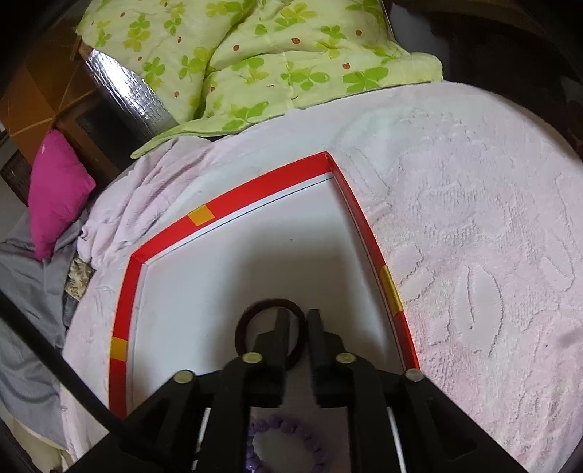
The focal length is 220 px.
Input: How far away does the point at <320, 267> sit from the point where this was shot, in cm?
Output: approximately 15.1 centimetres
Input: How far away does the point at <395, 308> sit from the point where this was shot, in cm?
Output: approximately 10.3 centimetres
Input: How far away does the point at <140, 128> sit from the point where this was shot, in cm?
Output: approximately 62.7 centimetres
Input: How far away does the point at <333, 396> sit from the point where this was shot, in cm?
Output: approximately 6.7 centimetres
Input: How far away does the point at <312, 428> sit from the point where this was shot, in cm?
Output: approximately 9.9 centimetres
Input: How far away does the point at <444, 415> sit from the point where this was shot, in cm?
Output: approximately 4.5 centimetres
